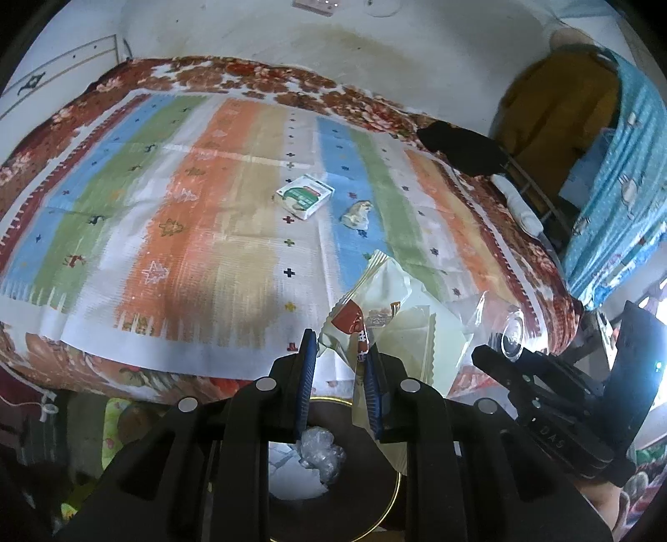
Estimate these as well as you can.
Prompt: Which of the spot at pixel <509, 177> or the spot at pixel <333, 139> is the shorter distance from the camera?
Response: The spot at pixel <333, 139>.

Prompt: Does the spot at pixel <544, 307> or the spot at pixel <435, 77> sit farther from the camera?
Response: The spot at pixel <435, 77>.

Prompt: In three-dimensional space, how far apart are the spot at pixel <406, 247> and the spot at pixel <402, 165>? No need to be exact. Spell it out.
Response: Forty-one centimetres.

